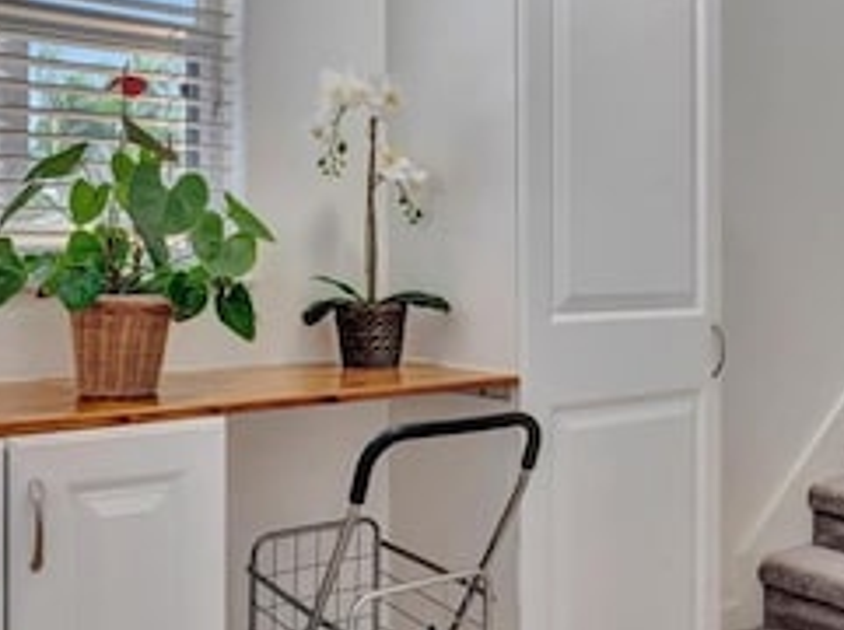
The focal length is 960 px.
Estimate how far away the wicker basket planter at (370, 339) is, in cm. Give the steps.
Endpoints: (335, 331), (405, 331)
True size: about 14.2 cm
Size in the image = 405 - 335 = 70 px
Distance from the camera = focal length * true size / size in the image = 960 * 14.2 / 70 = 194.7 cm
